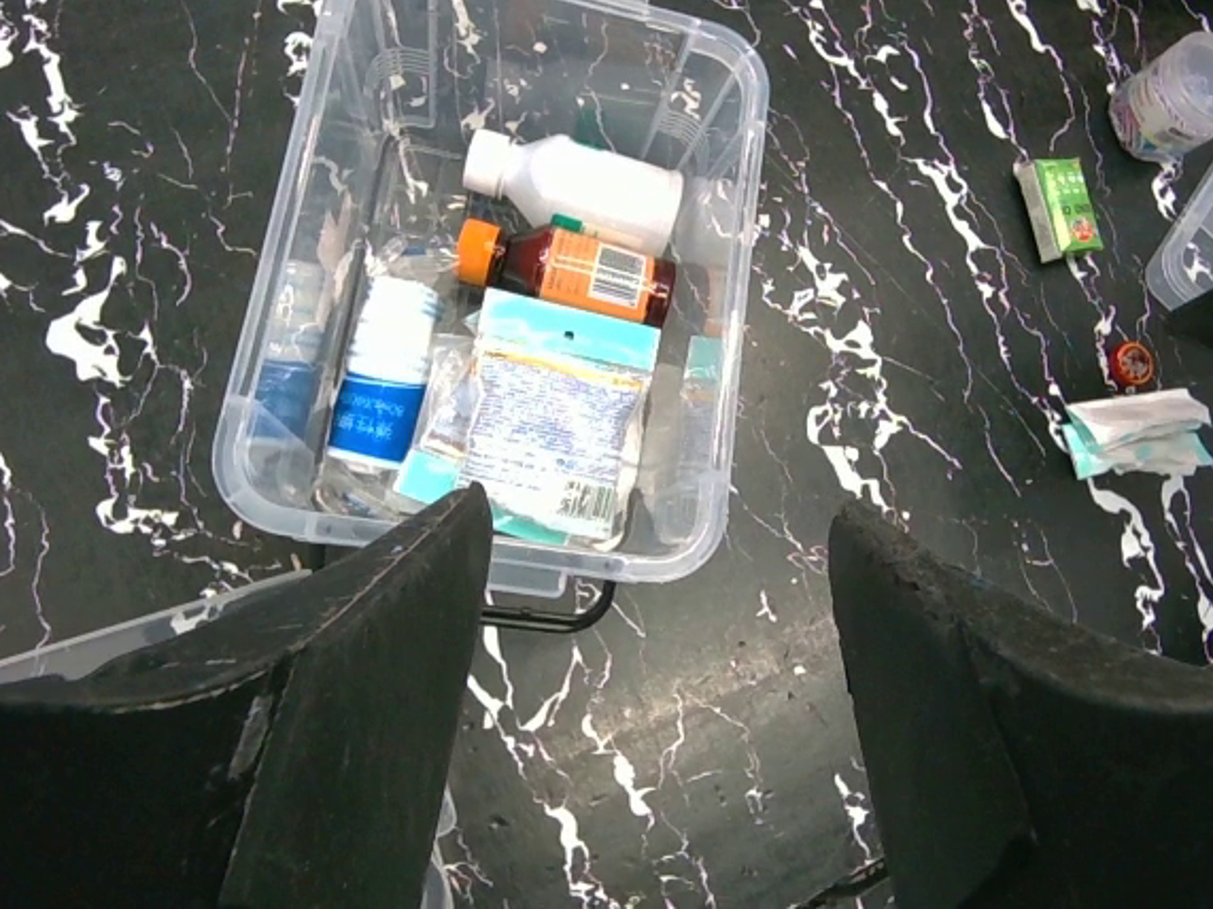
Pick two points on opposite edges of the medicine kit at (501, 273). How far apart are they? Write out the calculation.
Real size ~ 16.4 cm
Edges: (270, 216), (742, 333)
Apparent size = sqrt((742 - 270)**2 + (333 - 216)**2) = 486 px
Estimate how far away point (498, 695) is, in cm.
37.2
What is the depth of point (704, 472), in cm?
29.4
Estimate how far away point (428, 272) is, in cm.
39.1
